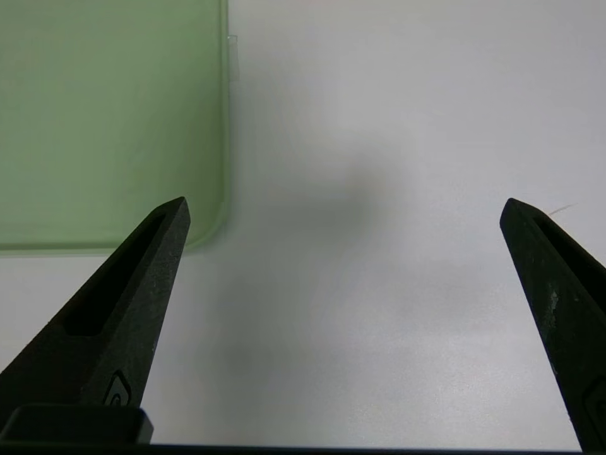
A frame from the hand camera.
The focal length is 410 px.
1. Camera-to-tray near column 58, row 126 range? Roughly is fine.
28 cm
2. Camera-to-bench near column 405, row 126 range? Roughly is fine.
25 cm
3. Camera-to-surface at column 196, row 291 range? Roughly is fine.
27 cm
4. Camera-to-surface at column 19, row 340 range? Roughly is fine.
28 cm
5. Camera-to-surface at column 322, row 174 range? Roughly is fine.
26 cm
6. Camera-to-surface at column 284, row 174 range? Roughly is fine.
26 cm
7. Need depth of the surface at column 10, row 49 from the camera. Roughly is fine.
28 cm
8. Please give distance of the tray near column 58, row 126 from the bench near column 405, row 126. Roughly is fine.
23 cm
